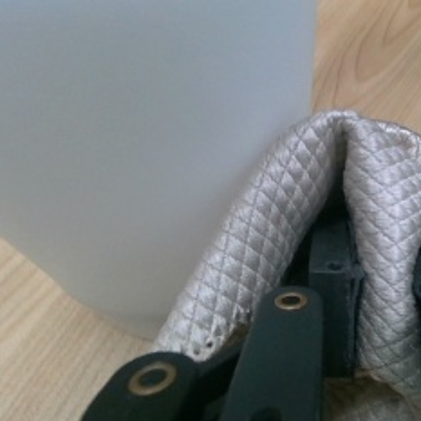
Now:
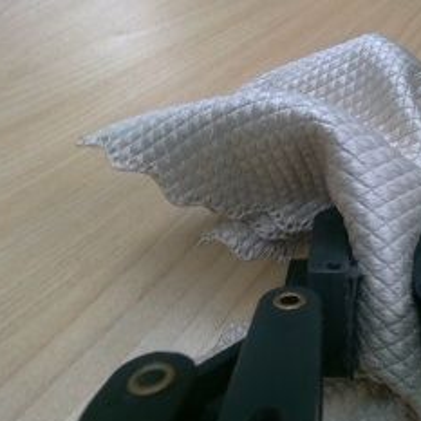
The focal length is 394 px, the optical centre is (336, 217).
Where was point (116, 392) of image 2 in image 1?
on the gripper
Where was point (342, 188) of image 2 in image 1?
moved
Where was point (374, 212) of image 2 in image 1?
moved
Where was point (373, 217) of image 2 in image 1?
moved
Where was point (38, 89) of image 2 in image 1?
out of view
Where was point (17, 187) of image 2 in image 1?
out of view
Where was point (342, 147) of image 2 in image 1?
moved
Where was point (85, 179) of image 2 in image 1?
out of view
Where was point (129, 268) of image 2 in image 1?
out of view
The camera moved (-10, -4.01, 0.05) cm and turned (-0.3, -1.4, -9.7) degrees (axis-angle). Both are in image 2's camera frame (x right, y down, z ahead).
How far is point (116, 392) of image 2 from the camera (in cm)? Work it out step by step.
Same point in image 1: it moves with the camera, so can't triangulate
Depth by eye ≈ 5.5 cm
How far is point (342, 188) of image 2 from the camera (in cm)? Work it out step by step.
Same point in image 1: it moved, so can't triangulate
Depth by eye ≈ 8.6 cm
